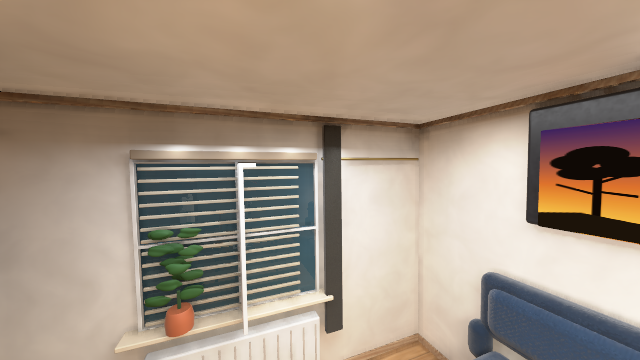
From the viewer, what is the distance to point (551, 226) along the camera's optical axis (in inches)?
60.84

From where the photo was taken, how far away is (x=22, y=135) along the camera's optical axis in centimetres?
150.2

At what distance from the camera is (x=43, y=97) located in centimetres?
149.6

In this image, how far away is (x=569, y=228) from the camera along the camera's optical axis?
1.463m

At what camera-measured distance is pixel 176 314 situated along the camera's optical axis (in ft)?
5.487

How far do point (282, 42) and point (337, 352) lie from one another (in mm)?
2893

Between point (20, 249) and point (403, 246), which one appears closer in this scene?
point (20, 249)

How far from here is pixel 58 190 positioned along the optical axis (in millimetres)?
1578

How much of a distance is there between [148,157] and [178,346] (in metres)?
1.510

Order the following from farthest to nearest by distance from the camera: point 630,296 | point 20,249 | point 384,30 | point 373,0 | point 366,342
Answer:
point 366,342, point 20,249, point 630,296, point 384,30, point 373,0

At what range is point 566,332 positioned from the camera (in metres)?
1.419

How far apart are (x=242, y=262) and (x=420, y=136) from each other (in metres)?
2.372

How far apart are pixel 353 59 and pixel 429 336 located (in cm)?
314.9

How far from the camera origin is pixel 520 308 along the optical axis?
164.7cm

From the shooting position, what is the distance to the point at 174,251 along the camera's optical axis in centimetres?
175.1

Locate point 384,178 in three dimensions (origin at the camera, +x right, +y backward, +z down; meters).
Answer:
(0.739, -2.583, -0.017)

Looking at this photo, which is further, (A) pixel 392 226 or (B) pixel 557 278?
(A) pixel 392 226

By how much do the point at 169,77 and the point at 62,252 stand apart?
1.507 metres

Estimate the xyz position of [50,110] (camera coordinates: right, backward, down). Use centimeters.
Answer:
(-184.8, -154.7, -47.7)

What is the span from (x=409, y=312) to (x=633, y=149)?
8.110 feet

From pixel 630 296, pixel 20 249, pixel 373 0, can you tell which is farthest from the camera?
pixel 20 249

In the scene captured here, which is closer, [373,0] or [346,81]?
[373,0]

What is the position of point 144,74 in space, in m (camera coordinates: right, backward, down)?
(-0.940, -1.208, -0.565)
